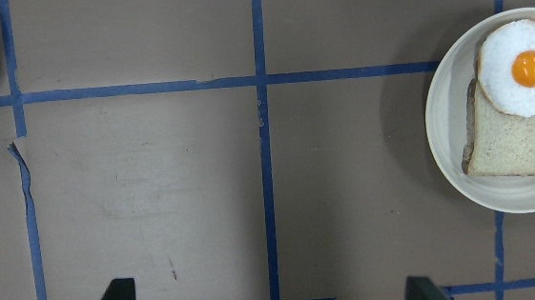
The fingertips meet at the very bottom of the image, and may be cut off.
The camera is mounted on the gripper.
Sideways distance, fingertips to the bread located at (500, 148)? 24.9 centimeters right
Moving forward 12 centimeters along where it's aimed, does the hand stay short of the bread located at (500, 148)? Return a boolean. True
